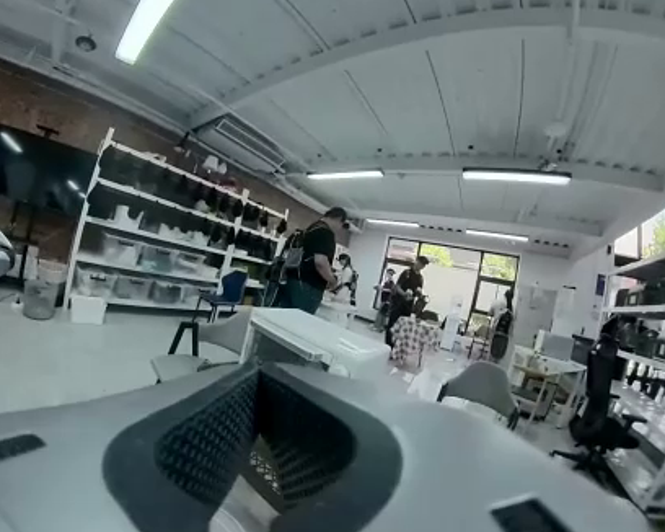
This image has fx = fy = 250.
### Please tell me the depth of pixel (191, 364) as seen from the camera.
1.16m

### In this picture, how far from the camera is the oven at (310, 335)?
0.73m

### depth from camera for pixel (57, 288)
1.48m

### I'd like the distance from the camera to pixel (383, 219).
5.57m

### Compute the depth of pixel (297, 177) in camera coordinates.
4.64m

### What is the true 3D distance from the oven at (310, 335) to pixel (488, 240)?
5.45m

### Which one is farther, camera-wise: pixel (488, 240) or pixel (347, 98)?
Pixel (488, 240)

